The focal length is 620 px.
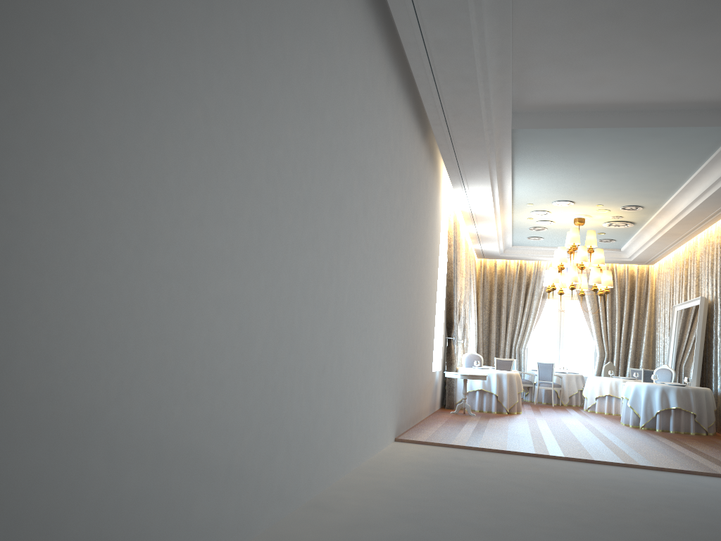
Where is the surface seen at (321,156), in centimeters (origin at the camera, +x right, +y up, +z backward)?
(-28, 82, -448)

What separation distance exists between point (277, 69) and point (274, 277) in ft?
3.97

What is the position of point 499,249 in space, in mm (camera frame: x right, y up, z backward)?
(3850, 595, -17286)

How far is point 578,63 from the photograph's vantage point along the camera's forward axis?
729 centimetres

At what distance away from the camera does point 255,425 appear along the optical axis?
3524mm

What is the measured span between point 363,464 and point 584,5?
4975 millimetres

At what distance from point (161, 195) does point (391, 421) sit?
5644 mm

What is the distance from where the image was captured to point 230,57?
3.04m

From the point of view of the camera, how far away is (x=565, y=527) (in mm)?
4336

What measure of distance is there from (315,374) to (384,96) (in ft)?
10.4

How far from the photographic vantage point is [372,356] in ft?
20.9

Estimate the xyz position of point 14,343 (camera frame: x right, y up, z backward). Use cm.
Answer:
(-100, -21, -180)

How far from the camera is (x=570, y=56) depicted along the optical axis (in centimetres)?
712

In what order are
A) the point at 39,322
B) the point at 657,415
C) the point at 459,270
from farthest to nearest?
the point at 459,270 → the point at 657,415 → the point at 39,322

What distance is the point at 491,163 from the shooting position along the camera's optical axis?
980 centimetres

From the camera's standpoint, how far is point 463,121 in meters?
8.00

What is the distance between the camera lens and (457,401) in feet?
41.9

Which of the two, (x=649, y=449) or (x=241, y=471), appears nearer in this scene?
(x=241, y=471)

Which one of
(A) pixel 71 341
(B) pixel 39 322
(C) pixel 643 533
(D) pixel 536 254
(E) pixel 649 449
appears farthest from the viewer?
(D) pixel 536 254

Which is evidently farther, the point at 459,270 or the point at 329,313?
the point at 459,270

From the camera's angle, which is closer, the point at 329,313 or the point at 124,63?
the point at 124,63

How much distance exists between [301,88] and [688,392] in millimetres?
10273

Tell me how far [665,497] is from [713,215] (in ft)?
26.1
